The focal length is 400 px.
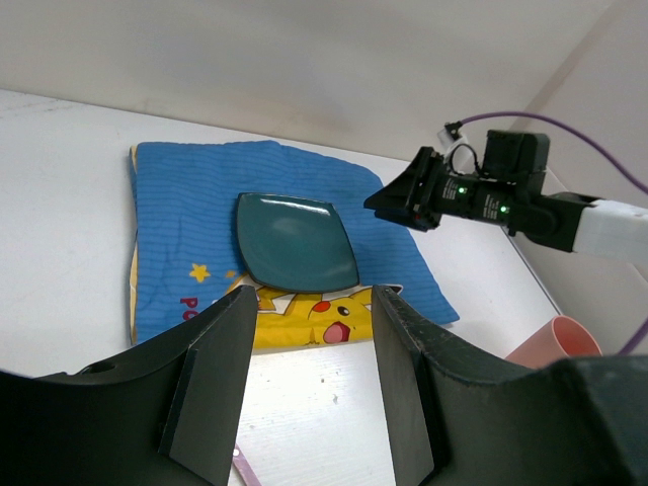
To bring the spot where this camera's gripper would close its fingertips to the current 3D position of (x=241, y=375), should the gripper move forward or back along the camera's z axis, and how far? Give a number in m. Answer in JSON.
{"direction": "back", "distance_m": 0.024}

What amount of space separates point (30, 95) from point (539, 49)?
90.9 centimetres

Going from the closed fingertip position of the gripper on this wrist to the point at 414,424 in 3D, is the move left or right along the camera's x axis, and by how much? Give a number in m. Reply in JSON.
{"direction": "right", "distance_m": 0.023}

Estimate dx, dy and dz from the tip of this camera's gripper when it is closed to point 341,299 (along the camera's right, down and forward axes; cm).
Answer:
(2.8, 5.8, 43.3)

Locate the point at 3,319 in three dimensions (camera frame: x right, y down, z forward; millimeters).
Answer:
(-323, 70, 391)

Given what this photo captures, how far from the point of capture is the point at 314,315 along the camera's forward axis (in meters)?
0.543

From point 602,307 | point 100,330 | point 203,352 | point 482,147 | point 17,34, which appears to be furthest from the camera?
point 482,147

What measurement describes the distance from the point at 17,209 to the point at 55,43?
0.249 m

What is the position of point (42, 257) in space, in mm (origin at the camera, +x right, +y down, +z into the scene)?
(-323, 10, 444)

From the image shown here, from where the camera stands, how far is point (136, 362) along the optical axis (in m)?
0.076

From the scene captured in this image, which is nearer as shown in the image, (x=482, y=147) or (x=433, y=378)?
(x=433, y=378)

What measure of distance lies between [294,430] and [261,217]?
302 millimetres

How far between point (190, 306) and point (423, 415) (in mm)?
447

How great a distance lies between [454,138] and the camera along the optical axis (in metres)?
0.566

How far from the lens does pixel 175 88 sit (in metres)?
0.644

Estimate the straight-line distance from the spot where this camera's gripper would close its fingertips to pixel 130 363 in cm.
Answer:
8.1

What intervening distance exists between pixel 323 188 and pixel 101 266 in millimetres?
380

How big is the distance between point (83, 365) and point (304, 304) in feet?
0.876

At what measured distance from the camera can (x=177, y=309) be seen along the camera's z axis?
0.466 meters

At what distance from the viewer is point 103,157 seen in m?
0.569

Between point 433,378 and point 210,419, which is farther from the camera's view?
point 210,419

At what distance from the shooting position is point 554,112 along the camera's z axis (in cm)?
87.7

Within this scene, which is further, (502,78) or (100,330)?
(502,78)

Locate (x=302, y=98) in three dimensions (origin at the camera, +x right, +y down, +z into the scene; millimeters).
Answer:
(-45, -276, 726)

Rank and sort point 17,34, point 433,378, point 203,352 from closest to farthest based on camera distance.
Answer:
point 433,378, point 203,352, point 17,34

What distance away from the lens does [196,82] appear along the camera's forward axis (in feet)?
2.113

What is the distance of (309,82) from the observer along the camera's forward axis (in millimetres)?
704
